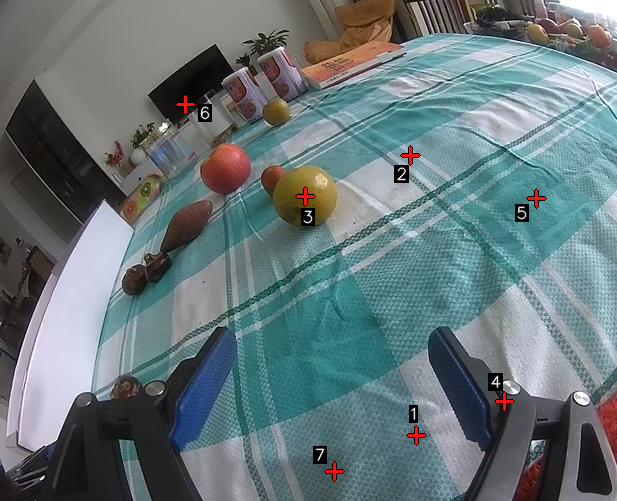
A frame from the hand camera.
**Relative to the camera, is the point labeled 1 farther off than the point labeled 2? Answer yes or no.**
No.

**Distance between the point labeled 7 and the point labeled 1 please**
1.7 in.

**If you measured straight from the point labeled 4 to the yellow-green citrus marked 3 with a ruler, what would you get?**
7.1 in.

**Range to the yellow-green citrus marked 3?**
8.1 in.

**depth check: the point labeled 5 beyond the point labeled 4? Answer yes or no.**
Yes.

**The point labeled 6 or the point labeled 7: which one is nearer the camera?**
The point labeled 7.

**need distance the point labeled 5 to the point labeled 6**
121.1 in.

